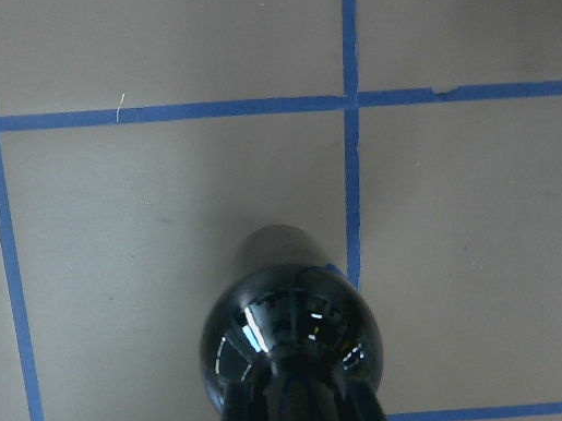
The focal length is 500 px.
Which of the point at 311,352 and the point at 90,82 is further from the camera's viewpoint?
the point at 90,82

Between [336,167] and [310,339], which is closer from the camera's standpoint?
[310,339]

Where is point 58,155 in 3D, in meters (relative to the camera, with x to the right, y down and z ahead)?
(-0.151, -0.037, 0.337)

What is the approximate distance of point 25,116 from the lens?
0.332 metres

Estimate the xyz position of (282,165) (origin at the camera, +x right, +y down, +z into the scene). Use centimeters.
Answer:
(0.1, -3.1, 34.7)

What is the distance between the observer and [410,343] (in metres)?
0.376

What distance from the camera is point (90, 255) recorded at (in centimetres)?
35.0

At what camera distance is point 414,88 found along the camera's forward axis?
1.129ft

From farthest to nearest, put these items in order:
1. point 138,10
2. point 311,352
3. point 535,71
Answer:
point 535,71 > point 138,10 > point 311,352

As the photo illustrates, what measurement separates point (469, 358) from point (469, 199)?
121 millimetres

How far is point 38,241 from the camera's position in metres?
0.347

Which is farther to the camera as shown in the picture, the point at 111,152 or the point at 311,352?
the point at 111,152

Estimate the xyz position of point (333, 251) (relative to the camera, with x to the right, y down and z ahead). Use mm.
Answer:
(37, 29, 360)

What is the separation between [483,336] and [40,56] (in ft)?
1.204

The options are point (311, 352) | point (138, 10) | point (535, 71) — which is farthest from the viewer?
point (535, 71)

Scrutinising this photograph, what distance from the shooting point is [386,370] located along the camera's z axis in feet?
1.242

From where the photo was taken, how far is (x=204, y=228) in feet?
1.154

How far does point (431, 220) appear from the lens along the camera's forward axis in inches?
14.19

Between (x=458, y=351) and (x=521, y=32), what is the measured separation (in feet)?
0.745

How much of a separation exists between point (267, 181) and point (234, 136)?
3.8cm

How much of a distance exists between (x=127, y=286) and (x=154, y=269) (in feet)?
0.077

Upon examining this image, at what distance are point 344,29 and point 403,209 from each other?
0.127 m

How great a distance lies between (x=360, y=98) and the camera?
343 mm
